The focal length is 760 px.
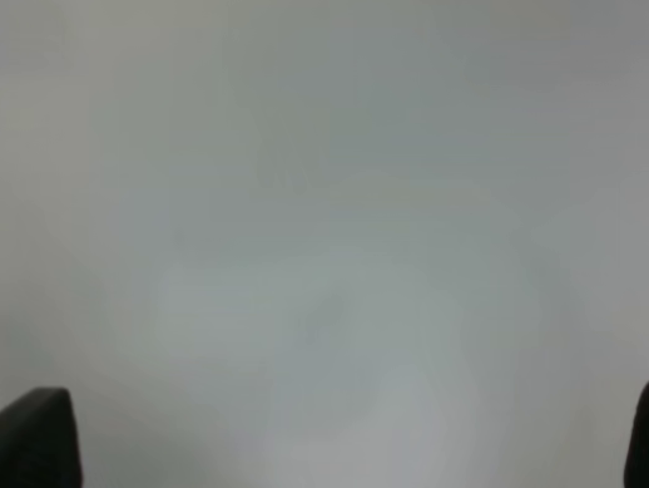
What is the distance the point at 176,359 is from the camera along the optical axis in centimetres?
20.7

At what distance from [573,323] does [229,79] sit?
0.365ft

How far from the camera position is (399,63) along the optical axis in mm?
181

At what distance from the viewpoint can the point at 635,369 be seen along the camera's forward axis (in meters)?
0.213

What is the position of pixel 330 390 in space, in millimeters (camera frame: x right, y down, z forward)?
(2, 41, 212)

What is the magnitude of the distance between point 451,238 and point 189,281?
2.72 inches

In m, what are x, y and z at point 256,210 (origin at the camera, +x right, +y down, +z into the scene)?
(-0.017, -0.009, 0.193)

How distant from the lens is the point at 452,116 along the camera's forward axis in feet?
0.610

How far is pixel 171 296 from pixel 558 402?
0.111m

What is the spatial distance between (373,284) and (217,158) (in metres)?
0.052

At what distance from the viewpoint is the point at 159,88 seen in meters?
0.181

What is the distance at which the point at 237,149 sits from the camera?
0.614 feet

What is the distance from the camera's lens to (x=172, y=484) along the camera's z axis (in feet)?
0.722

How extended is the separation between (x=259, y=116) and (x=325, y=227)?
33 millimetres

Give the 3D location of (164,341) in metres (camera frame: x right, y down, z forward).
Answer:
(-0.043, 0.026, 0.205)

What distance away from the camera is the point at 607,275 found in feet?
0.664

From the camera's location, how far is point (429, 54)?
7.11 inches

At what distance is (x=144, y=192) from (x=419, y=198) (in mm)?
69
